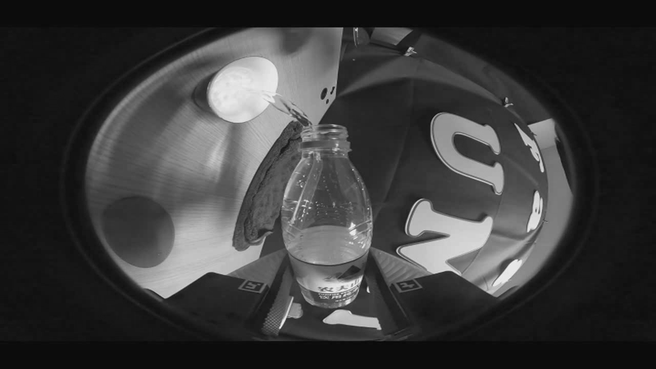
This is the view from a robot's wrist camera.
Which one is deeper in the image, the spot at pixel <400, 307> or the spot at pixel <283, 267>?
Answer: The spot at pixel <283, 267>
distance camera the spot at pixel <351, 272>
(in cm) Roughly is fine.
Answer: About 11 centimetres
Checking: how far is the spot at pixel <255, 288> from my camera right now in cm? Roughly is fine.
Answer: About 7 centimetres
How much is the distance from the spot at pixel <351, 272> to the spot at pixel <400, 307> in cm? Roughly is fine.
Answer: About 5 centimetres
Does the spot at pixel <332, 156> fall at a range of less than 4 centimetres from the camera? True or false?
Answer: False
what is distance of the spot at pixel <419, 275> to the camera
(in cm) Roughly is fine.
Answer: About 9 centimetres
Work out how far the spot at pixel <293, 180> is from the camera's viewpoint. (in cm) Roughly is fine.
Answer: About 11 centimetres
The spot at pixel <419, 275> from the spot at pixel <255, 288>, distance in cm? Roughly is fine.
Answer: About 10 centimetres
